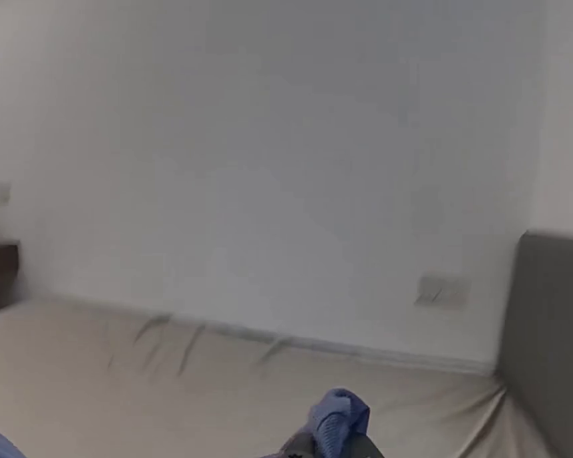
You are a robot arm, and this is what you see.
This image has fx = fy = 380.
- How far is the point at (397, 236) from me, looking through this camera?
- Looks like 1266 millimetres.
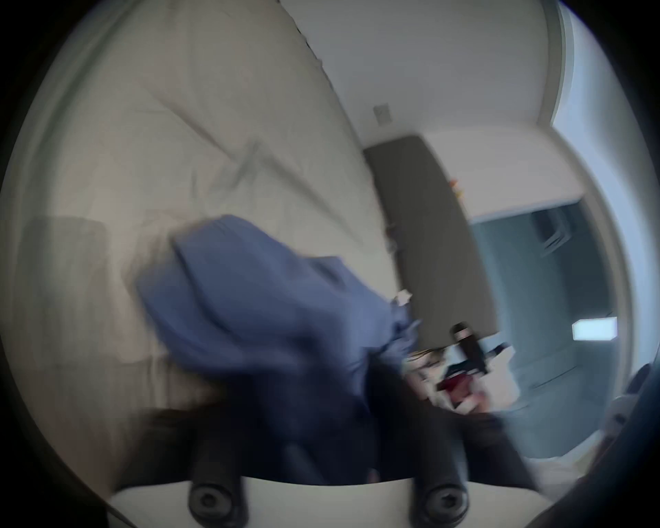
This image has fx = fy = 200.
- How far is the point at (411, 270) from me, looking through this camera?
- Looks like 974 millimetres.
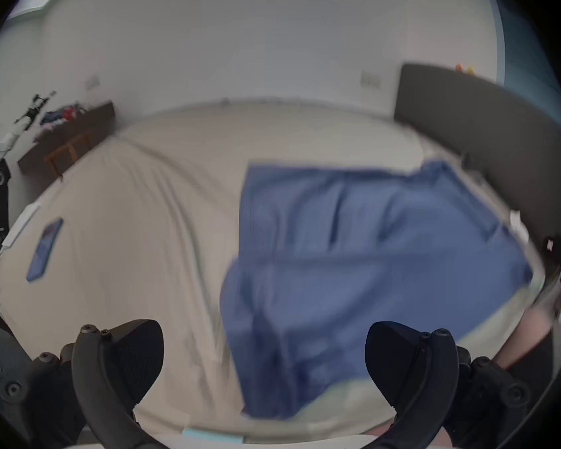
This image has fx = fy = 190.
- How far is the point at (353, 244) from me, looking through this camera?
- Looks like 241 millimetres.
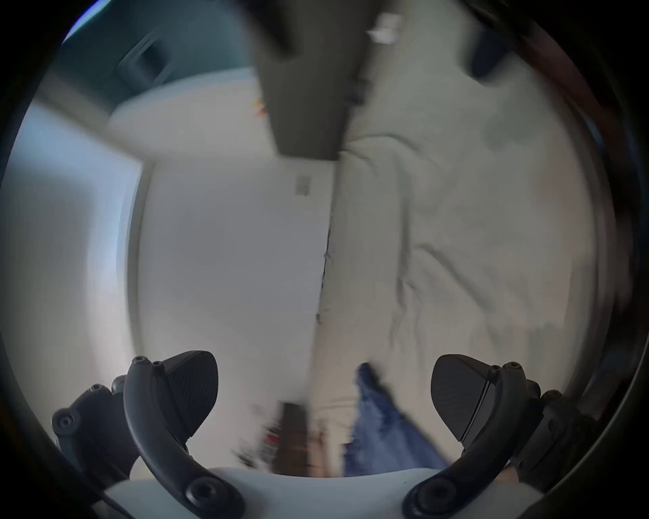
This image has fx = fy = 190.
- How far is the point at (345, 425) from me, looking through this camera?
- Looks like 446 millimetres.
